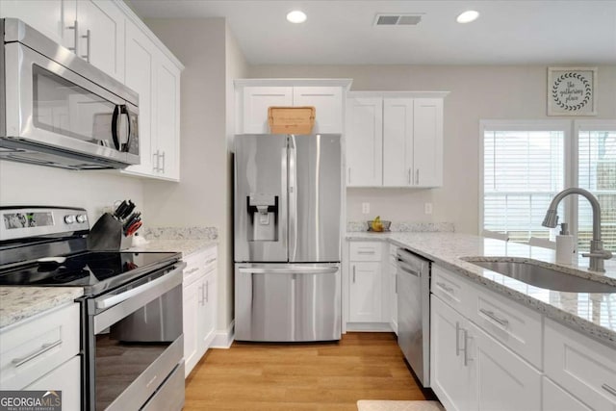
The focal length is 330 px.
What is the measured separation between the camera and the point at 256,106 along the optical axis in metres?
3.20

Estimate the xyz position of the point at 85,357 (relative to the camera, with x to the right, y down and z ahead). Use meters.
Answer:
(-0.75, 0.51, 1.12)

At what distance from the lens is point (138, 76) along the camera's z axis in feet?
7.10

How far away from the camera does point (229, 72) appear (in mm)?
2980

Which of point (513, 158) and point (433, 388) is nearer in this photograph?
point (433, 388)

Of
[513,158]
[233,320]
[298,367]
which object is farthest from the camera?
[513,158]

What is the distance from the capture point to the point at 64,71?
4.24 feet

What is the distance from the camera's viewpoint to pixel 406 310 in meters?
2.40

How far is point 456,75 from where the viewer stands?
3.84m

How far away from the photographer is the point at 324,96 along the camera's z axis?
3195 mm

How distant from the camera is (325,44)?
10.9ft

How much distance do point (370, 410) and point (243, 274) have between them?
1.44 m

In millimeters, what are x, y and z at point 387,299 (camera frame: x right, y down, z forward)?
(757, 899, 3150)

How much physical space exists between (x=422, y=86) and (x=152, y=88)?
2.91 meters

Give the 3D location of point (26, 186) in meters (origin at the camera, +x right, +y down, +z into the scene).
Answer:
(-1.43, -0.10, 1.68)

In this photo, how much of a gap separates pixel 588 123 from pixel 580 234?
129 centimetres

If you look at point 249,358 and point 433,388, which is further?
point 249,358

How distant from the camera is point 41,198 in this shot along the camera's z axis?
1.77 m

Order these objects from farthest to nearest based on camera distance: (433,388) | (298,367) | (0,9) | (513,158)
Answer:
(513,158)
(298,367)
(433,388)
(0,9)

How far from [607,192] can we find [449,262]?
3.52m

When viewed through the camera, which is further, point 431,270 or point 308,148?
point 308,148

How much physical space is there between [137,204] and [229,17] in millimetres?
1767

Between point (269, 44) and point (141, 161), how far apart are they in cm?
188
